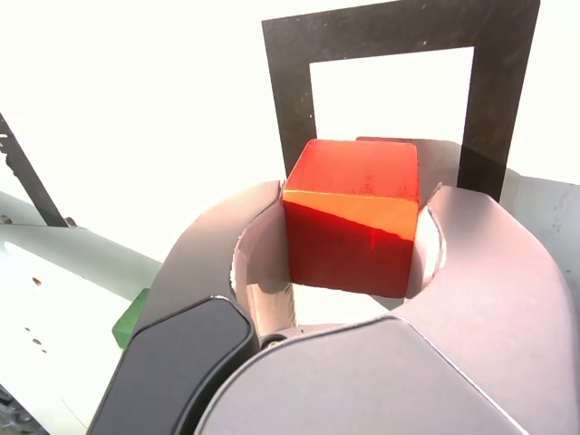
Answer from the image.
Input: How far does the camera sit from the spot at (395, 219)?
A: 99 mm B: 161 mm
Output: A
Input: From the camera, how far is the spot at (319, 265)?
A: 252 mm B: 553 mm C: 1215 mm D: 114 mm
Output: D
Input: what's the real distance the spot at (395, 219) to the spot at (367, 135)
A: 31 mm B: 142 mm C: 302 mm D: 67 mm
Output: D
Input: Which is the closer of the two, the spot at (499, 243) or the spot at (169, 218)?
A: the spot at (499, 243) B: the spot at (169, 218)
Output: A
